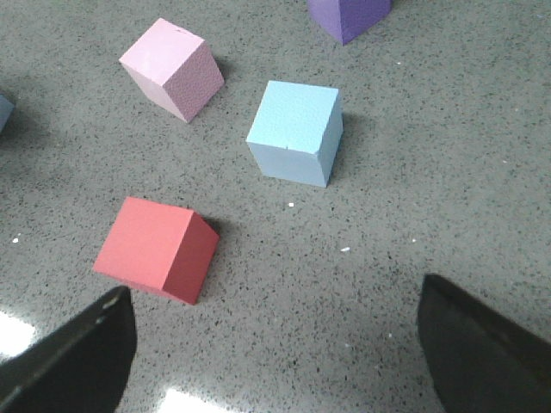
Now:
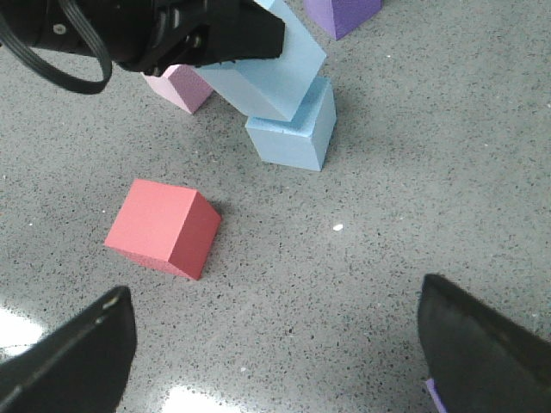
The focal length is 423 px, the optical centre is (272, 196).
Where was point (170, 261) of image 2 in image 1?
[164, 288]
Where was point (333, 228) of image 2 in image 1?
[340, 250]
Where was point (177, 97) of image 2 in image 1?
[172, 105]
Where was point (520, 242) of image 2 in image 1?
[542, 269]
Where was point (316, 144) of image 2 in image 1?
[322, 160]
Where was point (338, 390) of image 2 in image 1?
out of view
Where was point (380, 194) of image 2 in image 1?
[390, 213]
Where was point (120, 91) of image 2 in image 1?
[111, 97]
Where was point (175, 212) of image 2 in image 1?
[170, 234]
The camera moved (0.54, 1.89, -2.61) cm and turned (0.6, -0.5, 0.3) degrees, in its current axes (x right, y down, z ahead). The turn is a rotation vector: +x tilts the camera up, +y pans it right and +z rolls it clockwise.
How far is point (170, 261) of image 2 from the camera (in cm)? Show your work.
Same point in image 1: (164, 288)
Lens distortion: small
Without the rotation = (164, 288) rotated by (-0.6, 0.5, -0.3) degrees = (168, 293)
Shift in y = 293 - 261 = 32 px
Pixels from centre = 293 - 196 = 97 px
Depth = (focal length · move down - pixels from centre · move ahead) / shift = (423 · 1.89 - 97 · (-2.61)) / 32 = (799.47 - (-253.17)) / 32 = 1052.64 / 32 = 32.9 cm
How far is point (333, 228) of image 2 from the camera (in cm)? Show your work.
Same point in image 1: (340, 250)
Lens distortion: small
Without the rotation = (340, 250) rotated by (-0.6, 0.5, -0.3) degrees = (344, 254)
Shift in y = 254 - 228 = 26 px
Pixels from centre = 254 - 196 = 58 px
Depth = (focal length · move down - pixels from centre · move ahead) / shift = (423 · 1.89 - 58 · (-2.61)) / 26 = (799.47 - (-151.38)) / 26 = 950.85 / 26 = 36.6 cm
